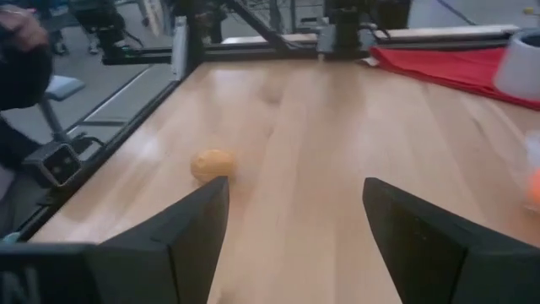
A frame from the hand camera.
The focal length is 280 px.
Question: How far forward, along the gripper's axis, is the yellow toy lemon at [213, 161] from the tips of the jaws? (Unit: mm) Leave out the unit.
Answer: 203

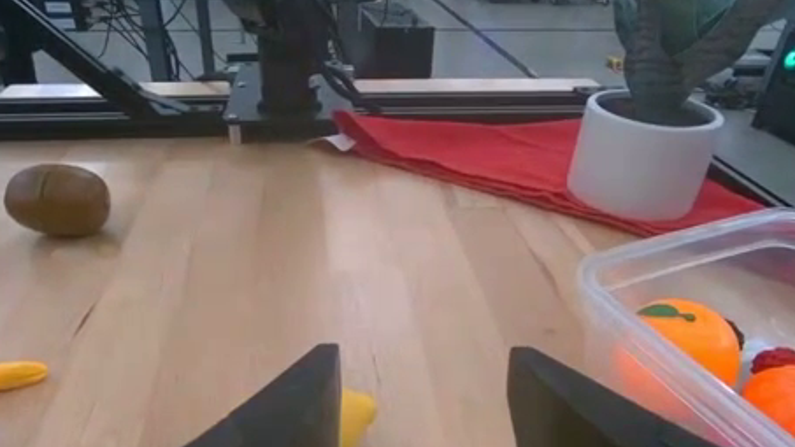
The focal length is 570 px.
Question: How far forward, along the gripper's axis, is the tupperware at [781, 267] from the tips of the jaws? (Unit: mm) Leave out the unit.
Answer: 208

